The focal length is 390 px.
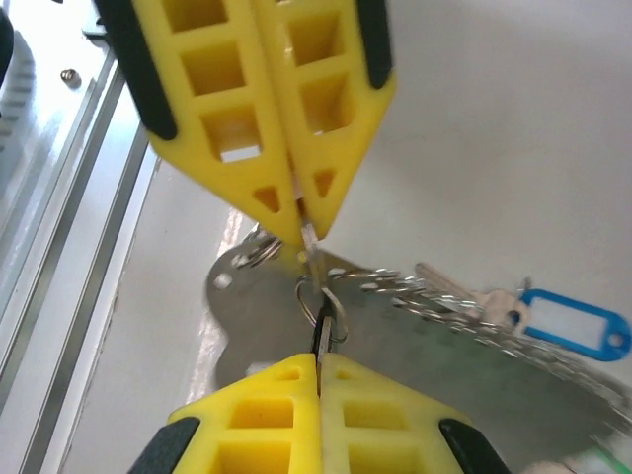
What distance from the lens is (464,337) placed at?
6.82 inches

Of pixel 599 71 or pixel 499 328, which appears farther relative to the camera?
pixel 599 71

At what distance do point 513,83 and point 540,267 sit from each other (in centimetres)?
10.5

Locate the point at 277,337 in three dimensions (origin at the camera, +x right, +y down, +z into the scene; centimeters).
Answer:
(-1.7, 4.7, 18.2)

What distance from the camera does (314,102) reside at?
0.084 m

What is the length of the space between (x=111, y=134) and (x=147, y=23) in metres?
0.188

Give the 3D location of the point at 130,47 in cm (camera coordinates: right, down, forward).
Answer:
(-3.3, -3.4, 7.0)

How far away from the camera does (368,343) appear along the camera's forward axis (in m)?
0.177

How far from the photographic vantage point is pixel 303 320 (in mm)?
184

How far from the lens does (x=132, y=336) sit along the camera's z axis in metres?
0.191

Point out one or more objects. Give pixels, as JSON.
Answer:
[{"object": "small split ring", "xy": [322, 302]}]

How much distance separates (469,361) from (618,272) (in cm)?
8.1

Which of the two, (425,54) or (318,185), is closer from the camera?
(318,185)

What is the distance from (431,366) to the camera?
0.561 ft

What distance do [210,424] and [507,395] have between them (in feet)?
0.483

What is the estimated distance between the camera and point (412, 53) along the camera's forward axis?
0.227 metres

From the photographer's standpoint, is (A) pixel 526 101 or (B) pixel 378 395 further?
(A) pixel 526 101

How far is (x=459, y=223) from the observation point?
19.1cm
